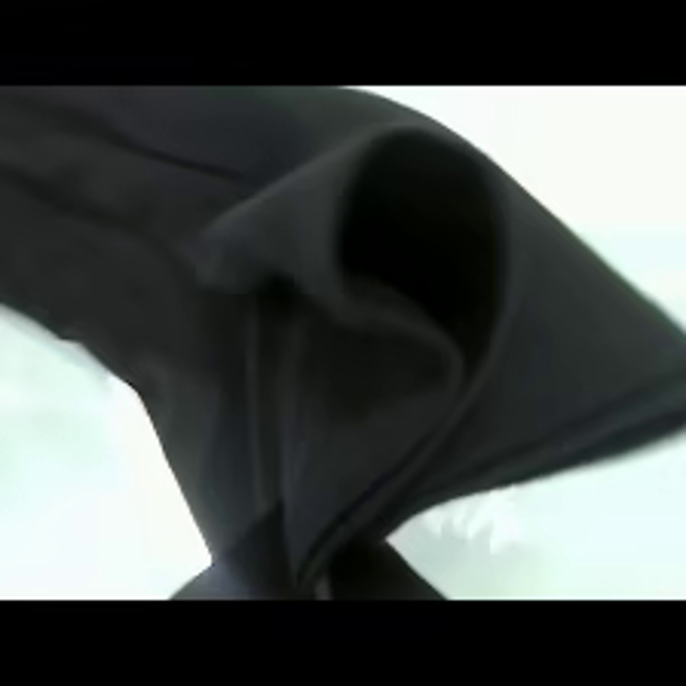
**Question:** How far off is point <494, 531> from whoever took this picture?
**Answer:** It's 13.7in away.

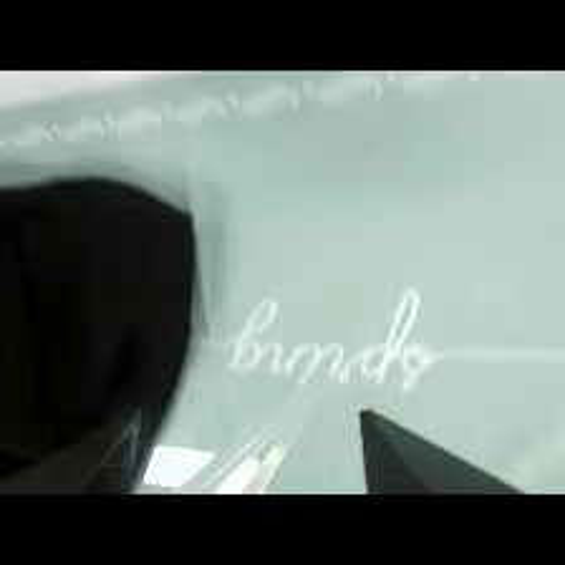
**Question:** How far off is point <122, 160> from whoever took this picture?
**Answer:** It's 12.0in away.

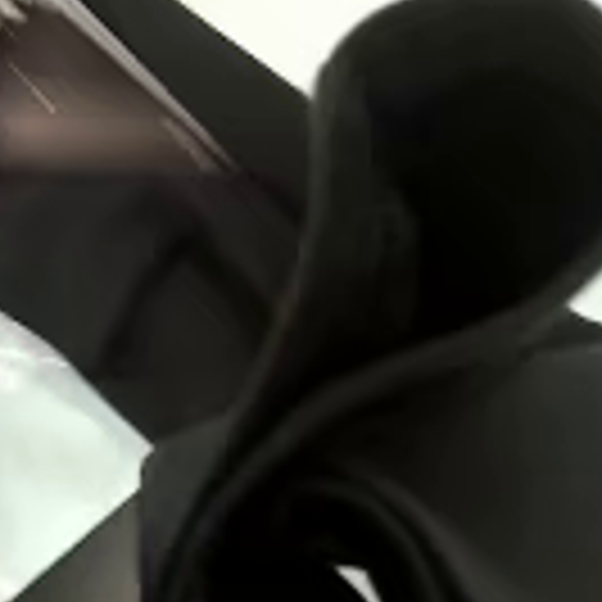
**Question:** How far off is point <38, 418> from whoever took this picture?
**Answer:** It's 20.0in away.

